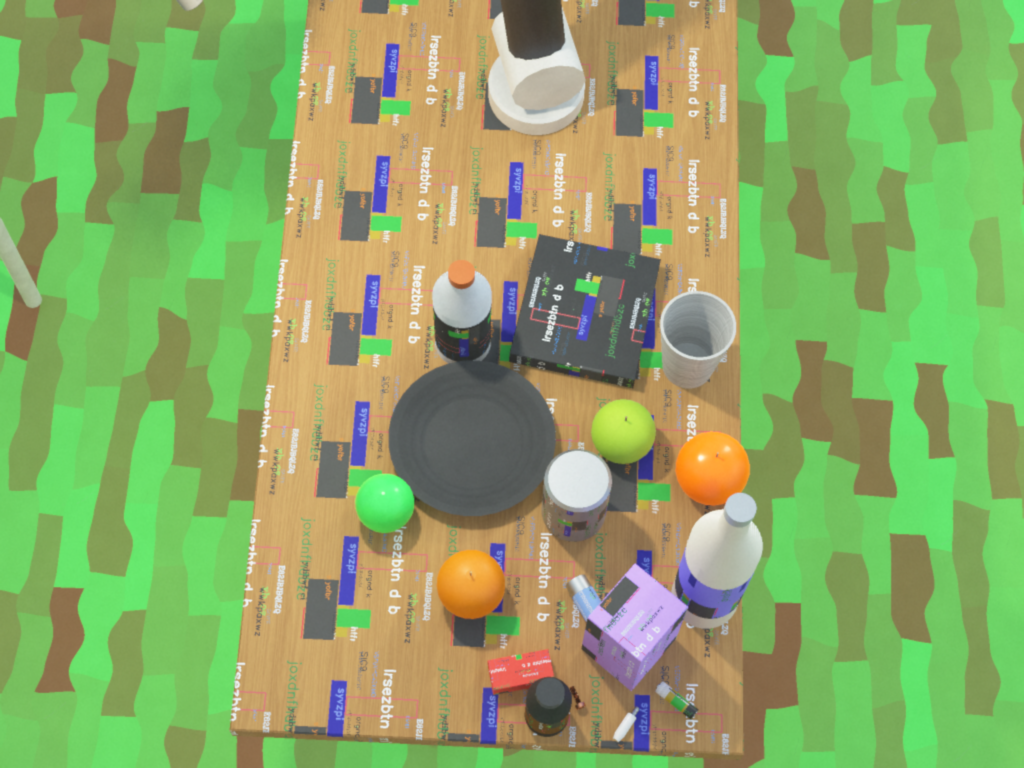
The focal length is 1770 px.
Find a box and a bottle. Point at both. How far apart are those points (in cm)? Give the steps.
Box: pixel (519, 671), depth ≈ 194.3 cm
Bottle: pixel (462, 314), depth ≈ 198.8 cm
Gap in the image plane ≈ 39.8 cm
Depth gap = 198.8 − 194.3 = 4.5 cm
Total distance = √(gap in the image plane² + depth gap²) = √(39.8² + 4.5²) = 40.1 cm
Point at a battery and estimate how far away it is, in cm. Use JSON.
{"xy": [583, 595], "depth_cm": 197.5}
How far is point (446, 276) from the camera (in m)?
1.989
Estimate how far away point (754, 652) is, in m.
2.743
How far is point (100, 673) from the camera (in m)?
2.712
